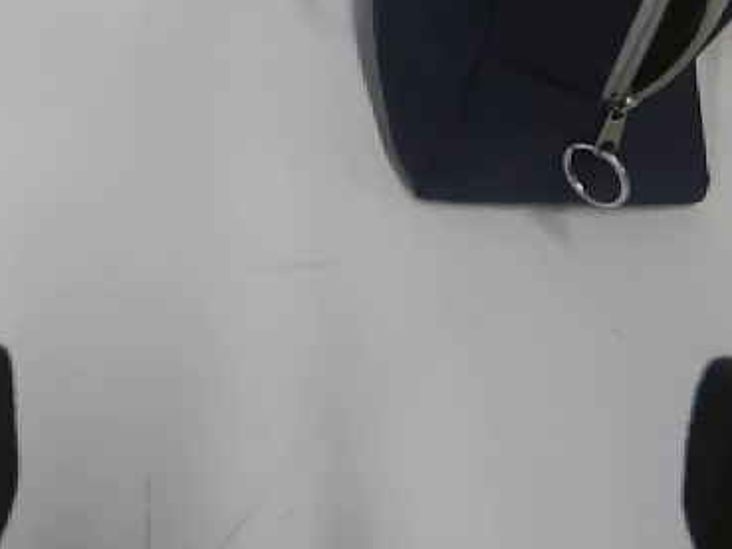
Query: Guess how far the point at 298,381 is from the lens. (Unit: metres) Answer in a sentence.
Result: The z-distance from the camera to the point at 298,381 is 0.381 m.
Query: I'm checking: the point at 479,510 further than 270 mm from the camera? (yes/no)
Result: yes
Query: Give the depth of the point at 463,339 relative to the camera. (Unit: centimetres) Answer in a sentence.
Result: The camera sees the point at 463,339 at a depth of 39.4 cm.
